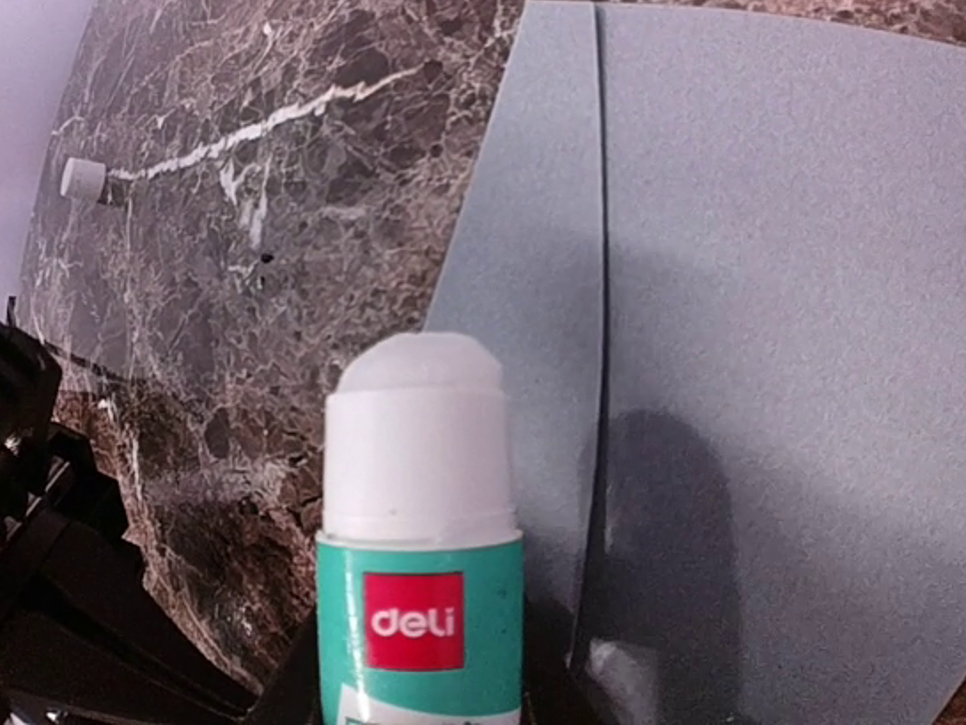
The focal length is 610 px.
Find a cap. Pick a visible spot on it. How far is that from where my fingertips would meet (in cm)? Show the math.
Where the fingertips would meet: pixel (421, 608), depth ≈ 9.4 cm
Cap: pixel (419, 449), depth ≈ 5.7 cm
Forward = object depth - fingertip depth = 5.7 - 9.4 = -3.7 cm
Right of the fingertips ≈ 0.0 cm
Down from the fingertips ≈ -3.8 cm
Total distance = √(forward² + right² + down²) = √((-3.7)² + 0.0² + (-3.8)²) = 5.3 cm
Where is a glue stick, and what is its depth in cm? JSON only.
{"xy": [419, 539], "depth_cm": 5.5}
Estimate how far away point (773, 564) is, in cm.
6.9
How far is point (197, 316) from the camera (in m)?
0.196
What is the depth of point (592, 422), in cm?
9.2
